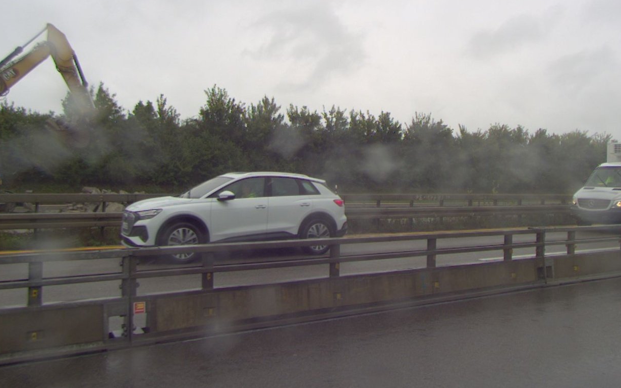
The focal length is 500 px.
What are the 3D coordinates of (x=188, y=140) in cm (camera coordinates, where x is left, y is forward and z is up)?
(939, 3836, 394)

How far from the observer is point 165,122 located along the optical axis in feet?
128

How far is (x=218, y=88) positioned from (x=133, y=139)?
8.75m

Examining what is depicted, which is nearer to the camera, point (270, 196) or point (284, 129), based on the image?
point (270, 196)

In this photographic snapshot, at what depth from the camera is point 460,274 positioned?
682cm

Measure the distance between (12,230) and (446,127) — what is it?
44.5m

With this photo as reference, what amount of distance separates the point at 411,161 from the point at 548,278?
42935mm

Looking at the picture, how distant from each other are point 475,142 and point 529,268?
159 feet

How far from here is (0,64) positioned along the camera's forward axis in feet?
71.6

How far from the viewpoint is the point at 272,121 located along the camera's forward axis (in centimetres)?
4314

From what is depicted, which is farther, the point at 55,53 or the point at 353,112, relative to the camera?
the point at 353,112

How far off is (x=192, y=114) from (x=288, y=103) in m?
8.52

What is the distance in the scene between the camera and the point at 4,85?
22.1 m

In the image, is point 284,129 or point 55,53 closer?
point 55,53

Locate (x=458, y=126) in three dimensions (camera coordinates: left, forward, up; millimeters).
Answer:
(-16156, 54209, 7121)

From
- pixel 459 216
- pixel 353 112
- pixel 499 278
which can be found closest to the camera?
pixel 499 278

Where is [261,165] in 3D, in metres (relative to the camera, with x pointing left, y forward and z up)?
(4.05, 41.24, 2.29)

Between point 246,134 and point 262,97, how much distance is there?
3.81 metres

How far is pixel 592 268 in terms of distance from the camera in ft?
27.8

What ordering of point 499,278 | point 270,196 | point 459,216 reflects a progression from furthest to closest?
point 459,216, point 270,196, point 499,278

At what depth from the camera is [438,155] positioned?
51.9m

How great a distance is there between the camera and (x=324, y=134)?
4516cm

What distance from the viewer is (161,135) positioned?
37.9m
